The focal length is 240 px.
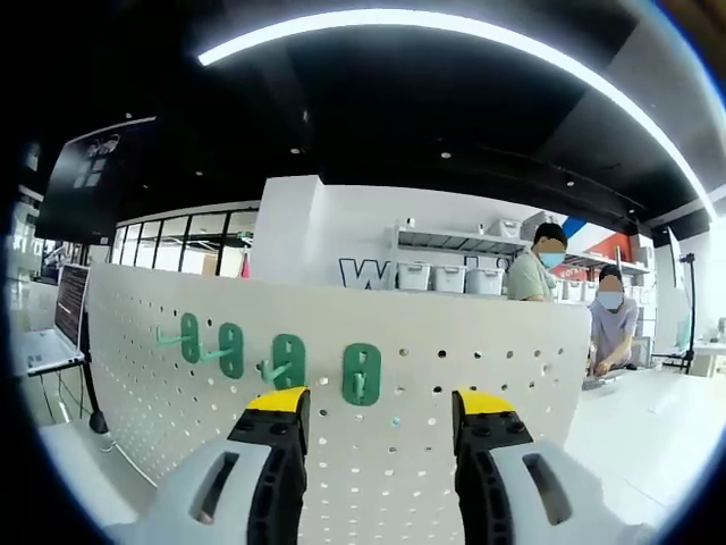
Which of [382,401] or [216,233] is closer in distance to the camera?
[382,401]

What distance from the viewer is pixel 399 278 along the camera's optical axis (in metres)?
2.10

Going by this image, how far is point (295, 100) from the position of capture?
172.3 cm

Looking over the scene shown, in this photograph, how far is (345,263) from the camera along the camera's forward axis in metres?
2.71

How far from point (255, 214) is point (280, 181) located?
1.02 m

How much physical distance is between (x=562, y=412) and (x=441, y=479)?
11.8 centimetres

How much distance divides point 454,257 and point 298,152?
214.4 centimetres

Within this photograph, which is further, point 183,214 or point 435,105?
point 183,214

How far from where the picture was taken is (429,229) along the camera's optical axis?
218.8 cm

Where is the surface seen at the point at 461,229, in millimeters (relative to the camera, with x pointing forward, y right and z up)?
(2663, 1000, 586)

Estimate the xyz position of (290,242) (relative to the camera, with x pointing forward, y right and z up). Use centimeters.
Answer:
(255.2, -94.7, 41.8)

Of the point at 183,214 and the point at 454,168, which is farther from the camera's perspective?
the point at 183,214

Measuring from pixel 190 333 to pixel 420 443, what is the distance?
20.7cm

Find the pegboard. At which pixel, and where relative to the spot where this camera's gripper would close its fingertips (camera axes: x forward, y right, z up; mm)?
(477,375), offset (19, 59, -11)

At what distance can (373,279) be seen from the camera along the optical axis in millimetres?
2671

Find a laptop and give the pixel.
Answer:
(51, 341)

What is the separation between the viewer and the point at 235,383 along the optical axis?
15.4 cm

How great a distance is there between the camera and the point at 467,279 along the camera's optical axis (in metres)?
2.14

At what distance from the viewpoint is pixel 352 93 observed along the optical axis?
1.71 m
